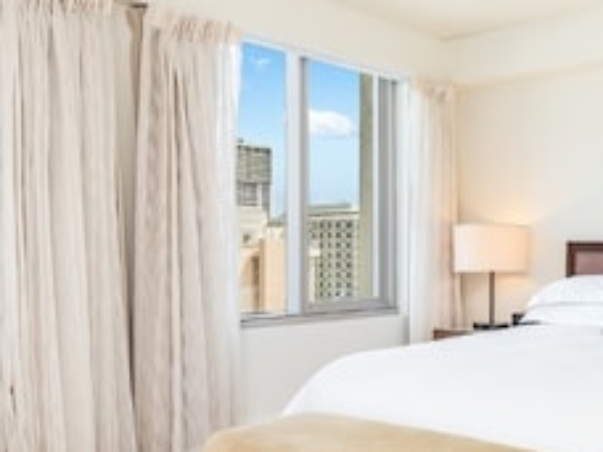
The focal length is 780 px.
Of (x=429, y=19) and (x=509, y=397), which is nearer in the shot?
(x=509, y=397)

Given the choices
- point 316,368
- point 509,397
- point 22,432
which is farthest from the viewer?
point 316,368

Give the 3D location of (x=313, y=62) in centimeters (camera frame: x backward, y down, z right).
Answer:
(-491, -99, 11)

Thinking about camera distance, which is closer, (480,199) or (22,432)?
(22,432)

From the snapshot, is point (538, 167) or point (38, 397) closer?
point (38, 397)

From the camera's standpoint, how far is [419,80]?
515cm

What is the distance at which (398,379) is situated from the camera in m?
2.76

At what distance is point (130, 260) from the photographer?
13.1 feet

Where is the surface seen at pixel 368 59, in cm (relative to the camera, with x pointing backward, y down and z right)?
(-495, -103, 45)

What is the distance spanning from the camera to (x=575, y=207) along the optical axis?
185 inches

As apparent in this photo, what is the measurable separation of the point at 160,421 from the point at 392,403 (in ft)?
5.16

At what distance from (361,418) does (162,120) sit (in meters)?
1.90

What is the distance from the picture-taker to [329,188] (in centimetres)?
504

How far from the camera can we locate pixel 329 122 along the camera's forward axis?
199 inches

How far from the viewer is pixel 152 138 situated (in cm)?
398

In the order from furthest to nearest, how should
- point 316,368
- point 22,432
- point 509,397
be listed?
1. point 316,368
2. point 22,432
3. point 509,397

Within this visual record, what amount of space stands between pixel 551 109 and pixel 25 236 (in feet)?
10.1

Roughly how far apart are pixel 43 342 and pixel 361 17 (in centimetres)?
263

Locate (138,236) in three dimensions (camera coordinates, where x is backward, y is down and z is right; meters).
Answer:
(-3.93, 0.05, -0.69)

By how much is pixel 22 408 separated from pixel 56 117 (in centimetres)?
120

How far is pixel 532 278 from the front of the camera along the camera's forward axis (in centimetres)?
496

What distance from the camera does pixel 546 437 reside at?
222 cm

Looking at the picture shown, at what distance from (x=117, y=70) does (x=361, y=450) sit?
2.40m
